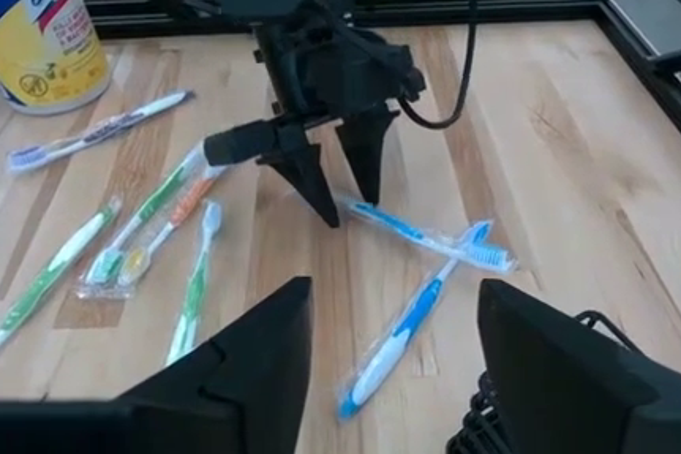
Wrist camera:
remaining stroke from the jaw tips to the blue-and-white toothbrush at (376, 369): 172 mm.
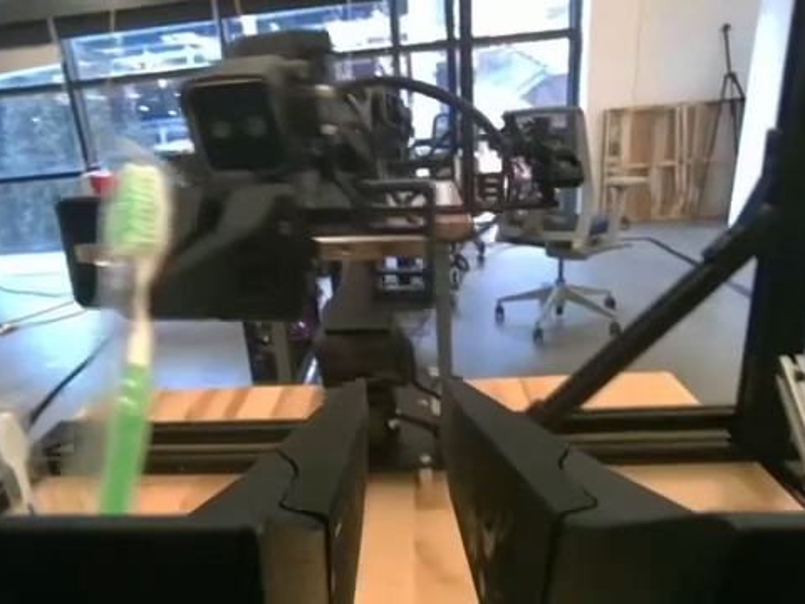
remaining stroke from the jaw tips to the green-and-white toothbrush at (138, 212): 71 mm.
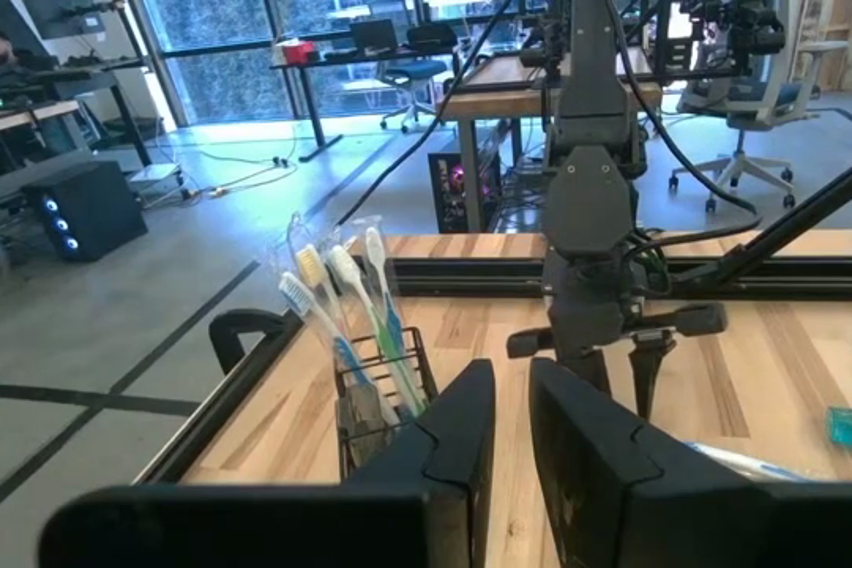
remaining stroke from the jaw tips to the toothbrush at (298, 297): 240 mm.
